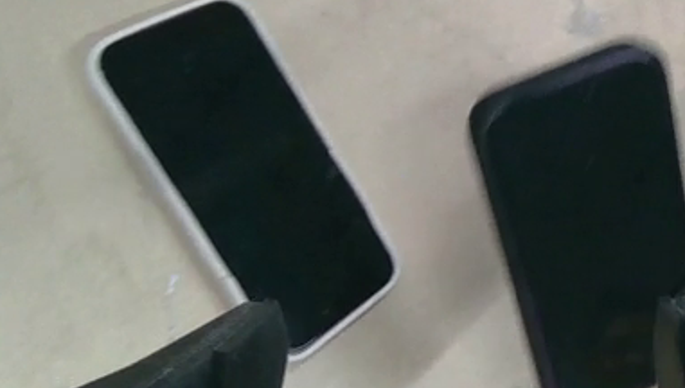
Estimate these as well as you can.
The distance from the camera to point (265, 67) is 35.0 cm.
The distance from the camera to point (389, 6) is 39.7 cm.
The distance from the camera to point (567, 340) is 28.7 cm.
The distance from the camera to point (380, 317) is 36.8 cm.
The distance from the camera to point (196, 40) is 33.9 cm.
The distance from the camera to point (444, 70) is 40.6 cm.
